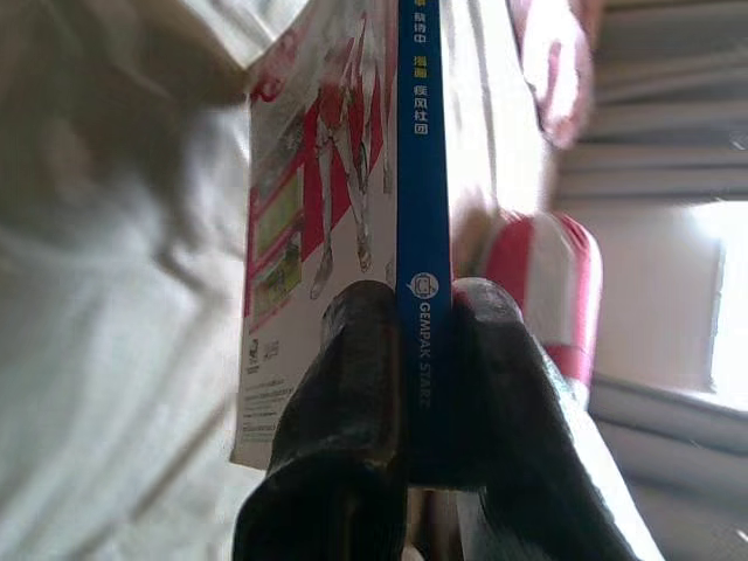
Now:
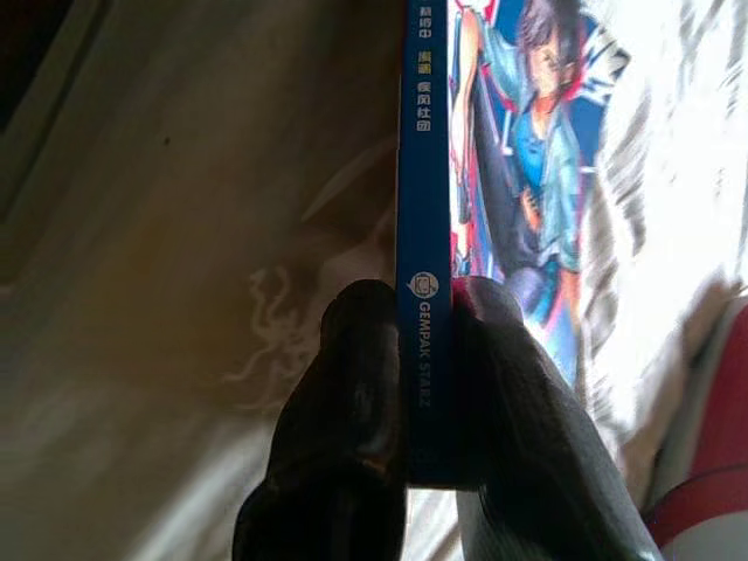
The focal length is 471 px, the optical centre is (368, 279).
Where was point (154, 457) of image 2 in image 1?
out of view
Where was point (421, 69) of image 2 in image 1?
moved
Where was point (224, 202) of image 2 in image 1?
out of view
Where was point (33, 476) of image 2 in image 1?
out of view
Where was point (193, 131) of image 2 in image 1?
out of view
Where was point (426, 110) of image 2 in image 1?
moved
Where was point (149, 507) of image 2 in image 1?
out of view
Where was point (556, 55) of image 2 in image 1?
out of view
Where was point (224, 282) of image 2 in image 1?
out of view
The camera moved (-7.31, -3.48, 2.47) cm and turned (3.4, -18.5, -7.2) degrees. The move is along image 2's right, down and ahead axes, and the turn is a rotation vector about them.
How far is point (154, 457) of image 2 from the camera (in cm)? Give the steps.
In image 1: out of view, so can't triangulate
Estimated depth ~ 11.9 cm
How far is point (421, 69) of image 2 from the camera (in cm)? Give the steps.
In image 1: it moved, so can't triangulate
Estimated depth ~ 10.6 cm
